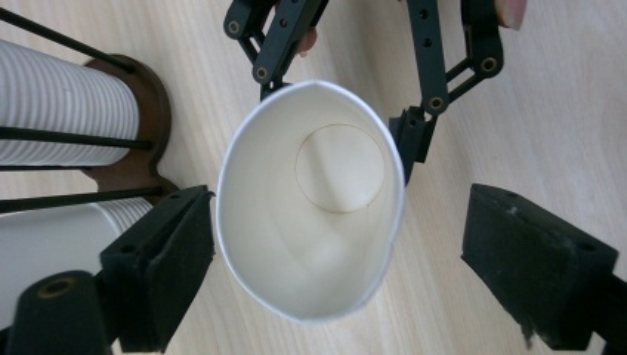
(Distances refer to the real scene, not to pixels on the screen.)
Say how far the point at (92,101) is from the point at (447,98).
roughly 22.1cm
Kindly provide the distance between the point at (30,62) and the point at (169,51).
roughly 9.5cm
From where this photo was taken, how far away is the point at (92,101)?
roughly 21.4cm
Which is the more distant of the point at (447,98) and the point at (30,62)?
the point at (30,62)
